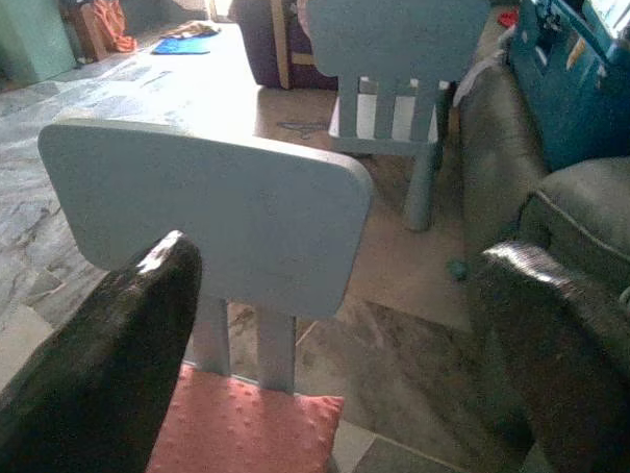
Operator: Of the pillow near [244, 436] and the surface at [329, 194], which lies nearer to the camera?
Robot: the surface at [329, 194]
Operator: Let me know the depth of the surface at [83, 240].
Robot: 52.0 centimeters
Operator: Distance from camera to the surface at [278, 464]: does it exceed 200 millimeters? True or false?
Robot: true
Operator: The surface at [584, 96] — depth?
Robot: 58.2 centimeters
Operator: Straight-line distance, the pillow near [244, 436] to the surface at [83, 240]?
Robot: 30.5 centimeters
